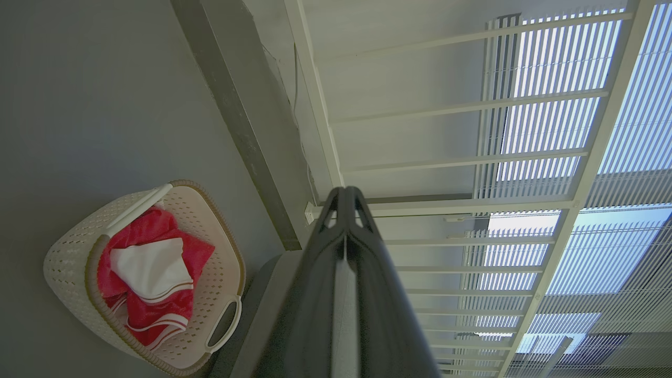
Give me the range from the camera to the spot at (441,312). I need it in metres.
Maybe 1.315 m.

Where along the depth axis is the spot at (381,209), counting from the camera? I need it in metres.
About 1.031 m from the camera.

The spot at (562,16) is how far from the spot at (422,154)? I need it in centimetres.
That's roughly 63.7 cm.

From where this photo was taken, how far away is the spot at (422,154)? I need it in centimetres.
The camera is 112.7 cm from the spot at (422,154).

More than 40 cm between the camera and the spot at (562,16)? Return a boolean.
true

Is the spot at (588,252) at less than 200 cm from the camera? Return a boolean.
true

